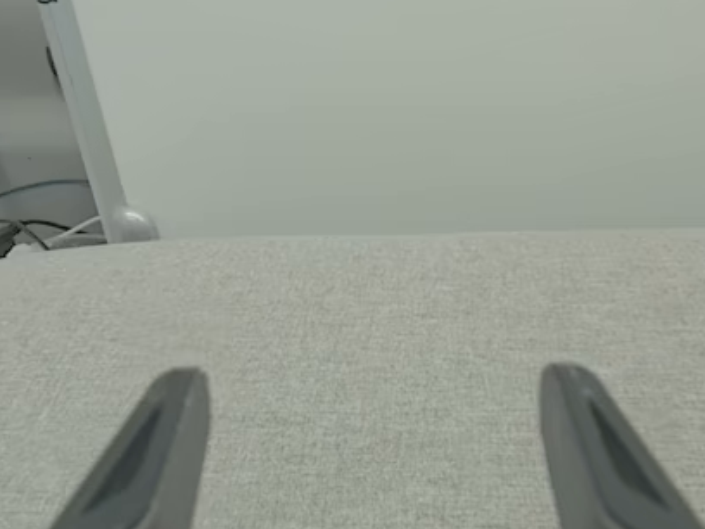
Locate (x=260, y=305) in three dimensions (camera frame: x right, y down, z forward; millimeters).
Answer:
(-42, 19, 395)

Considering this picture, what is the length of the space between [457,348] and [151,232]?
1.559 ft

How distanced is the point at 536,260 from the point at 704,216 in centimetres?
30.1

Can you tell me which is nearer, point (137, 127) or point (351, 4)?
point (351, 4)

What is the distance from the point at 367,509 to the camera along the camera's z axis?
11.01 inches

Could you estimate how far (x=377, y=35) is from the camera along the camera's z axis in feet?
2.057

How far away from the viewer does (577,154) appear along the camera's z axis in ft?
2.120

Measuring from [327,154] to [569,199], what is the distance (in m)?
0.194

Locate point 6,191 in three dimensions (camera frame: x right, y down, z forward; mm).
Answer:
(-577, -124, 1418)

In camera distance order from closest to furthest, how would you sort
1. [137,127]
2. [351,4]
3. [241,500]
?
[241,500], [351,4], [137,127]

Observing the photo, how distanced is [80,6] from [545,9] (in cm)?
34.7

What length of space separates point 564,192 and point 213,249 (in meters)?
0.315

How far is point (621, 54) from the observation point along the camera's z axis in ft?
1.972

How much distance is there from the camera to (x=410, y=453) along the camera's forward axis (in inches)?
11.75

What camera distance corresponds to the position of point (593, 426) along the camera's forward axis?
93 mm

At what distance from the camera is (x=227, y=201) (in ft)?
2.405

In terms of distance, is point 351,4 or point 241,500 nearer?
point 241,500

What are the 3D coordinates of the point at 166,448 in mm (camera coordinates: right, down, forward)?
(-19, 19, 88)

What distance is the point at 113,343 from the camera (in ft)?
1.256

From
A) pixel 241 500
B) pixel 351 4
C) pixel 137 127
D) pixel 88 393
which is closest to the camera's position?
pixel 241 500

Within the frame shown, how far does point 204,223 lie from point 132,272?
30.6 centimetres

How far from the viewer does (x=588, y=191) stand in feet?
2.165
